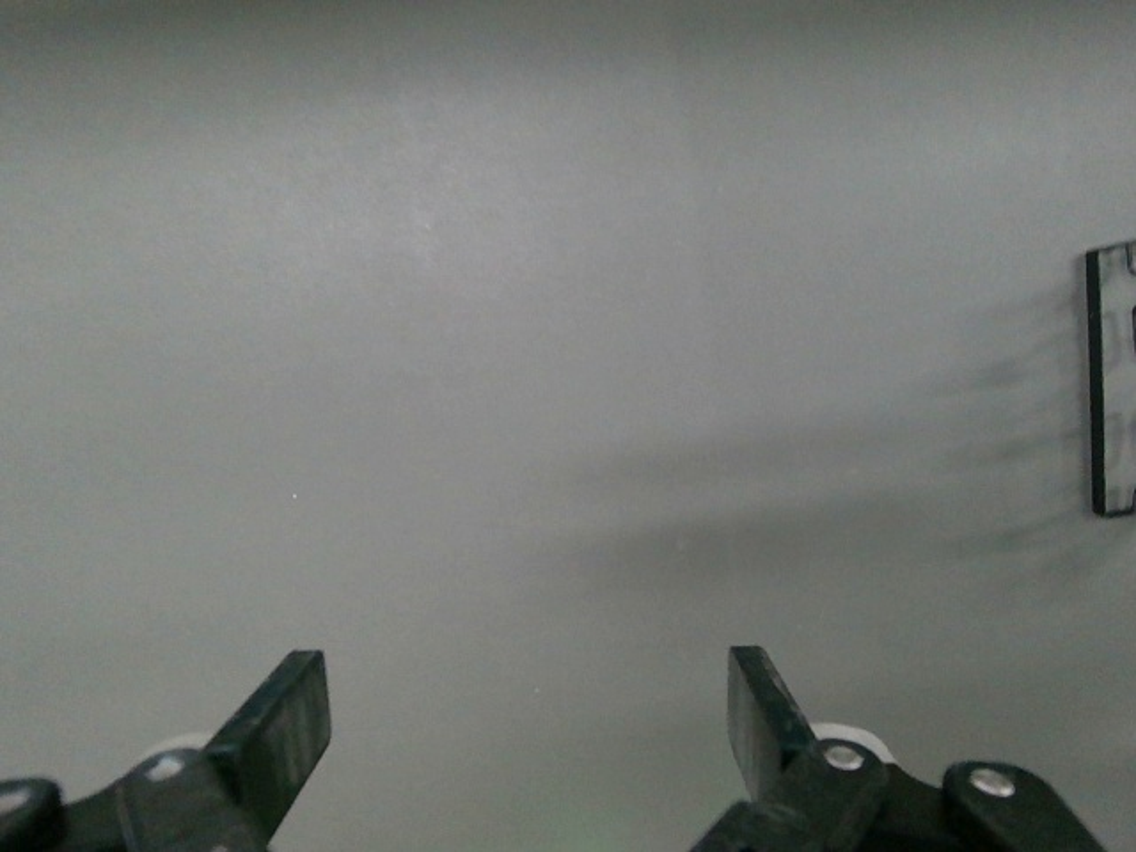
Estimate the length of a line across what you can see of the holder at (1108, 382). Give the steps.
True size ≈ 22.6 cm
Edge pixels: (1110, 245), (1110, 515)
Apparent size = 515 − 245 = 270 px
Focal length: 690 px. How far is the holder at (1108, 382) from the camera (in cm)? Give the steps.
Depth = focal length × true size / apparent size = 690 × 22.6 / 270 = 57.8 cm
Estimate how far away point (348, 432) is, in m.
0.567
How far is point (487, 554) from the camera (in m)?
0.588
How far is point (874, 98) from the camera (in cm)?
52.5
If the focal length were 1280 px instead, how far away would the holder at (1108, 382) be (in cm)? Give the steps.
Depth = focal length × true size / apparent size = 1280 × 22.6 / 270 = 107.1 cm
